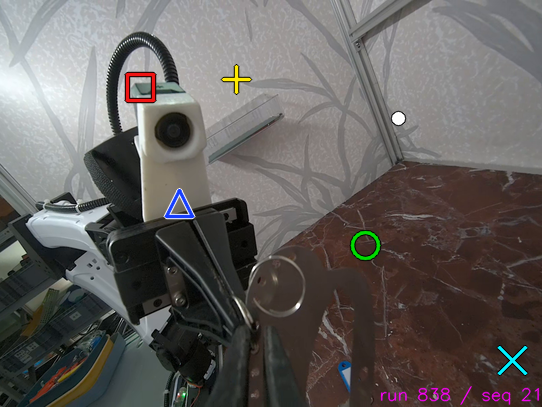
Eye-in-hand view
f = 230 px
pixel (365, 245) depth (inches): 22
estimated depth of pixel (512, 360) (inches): 11
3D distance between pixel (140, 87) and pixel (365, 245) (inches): 21
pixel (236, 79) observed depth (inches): 26
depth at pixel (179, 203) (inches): 6
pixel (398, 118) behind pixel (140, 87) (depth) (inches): 25
